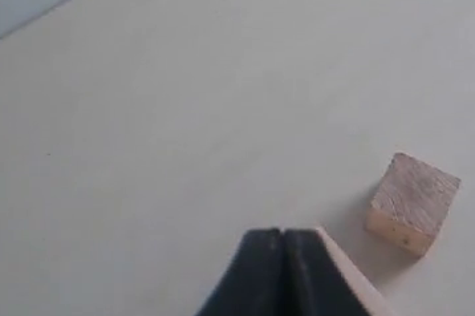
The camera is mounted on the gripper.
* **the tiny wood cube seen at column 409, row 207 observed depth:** 45.1 cm.
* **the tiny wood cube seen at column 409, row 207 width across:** 4.8 cm.
